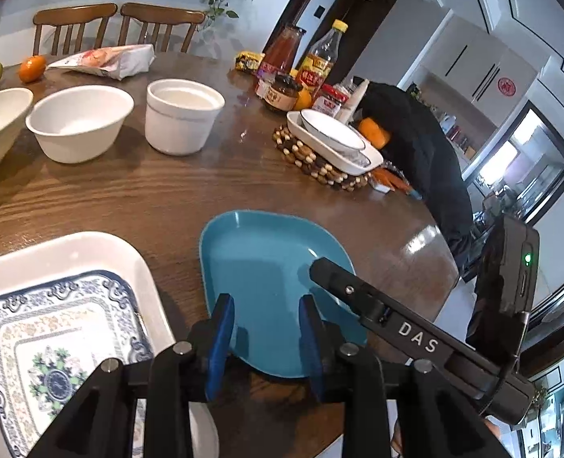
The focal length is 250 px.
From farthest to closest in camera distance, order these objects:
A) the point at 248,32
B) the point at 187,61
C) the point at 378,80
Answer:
the point at 378,80 > the point at 248,32 > the point at 187,61

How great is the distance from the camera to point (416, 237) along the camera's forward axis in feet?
1.250

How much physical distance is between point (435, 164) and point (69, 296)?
74.4 centimetres

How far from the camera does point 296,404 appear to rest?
0.133m

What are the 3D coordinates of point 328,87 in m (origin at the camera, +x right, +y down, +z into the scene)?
(0.097, -0.287, 0.438)

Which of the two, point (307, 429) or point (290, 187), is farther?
point (290, 187)

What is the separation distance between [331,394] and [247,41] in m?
1.700

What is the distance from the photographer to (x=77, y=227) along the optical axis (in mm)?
137

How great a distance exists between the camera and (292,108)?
0.451 meters

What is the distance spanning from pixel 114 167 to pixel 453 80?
2.763m

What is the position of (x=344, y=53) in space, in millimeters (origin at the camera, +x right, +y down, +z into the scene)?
(830, -2253, 2528)

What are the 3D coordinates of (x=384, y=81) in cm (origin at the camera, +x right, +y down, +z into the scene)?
(111.3, -159.2, 215.6)

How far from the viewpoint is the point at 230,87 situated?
0.448 m

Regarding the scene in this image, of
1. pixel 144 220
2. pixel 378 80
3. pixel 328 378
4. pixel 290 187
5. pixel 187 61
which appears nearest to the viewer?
pixel 328 378

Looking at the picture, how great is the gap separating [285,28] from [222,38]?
1056 mm

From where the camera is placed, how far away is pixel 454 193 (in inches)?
22.70

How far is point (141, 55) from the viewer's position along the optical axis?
30.1cm

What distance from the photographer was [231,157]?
0.907ft

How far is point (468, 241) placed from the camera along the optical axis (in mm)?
643

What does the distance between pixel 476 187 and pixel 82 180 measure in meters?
4.335

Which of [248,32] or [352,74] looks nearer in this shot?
[248,32]

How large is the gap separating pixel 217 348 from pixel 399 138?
0.588 meters

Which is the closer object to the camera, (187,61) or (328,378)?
(328,378)
